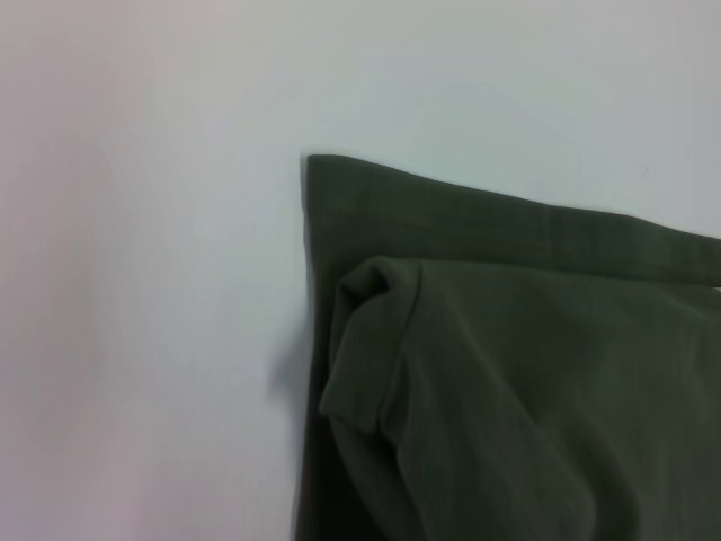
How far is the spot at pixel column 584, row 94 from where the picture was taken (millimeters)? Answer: 314 millimeters
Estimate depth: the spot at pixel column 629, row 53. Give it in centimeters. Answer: 33.1 centimeters
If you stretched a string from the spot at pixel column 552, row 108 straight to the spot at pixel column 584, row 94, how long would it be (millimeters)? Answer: 21 millimeters
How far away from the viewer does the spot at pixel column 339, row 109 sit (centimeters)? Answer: 26.5 centimeters
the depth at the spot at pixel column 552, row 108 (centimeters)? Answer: 30.5 centimeters
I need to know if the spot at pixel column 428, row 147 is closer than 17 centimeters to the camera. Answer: no
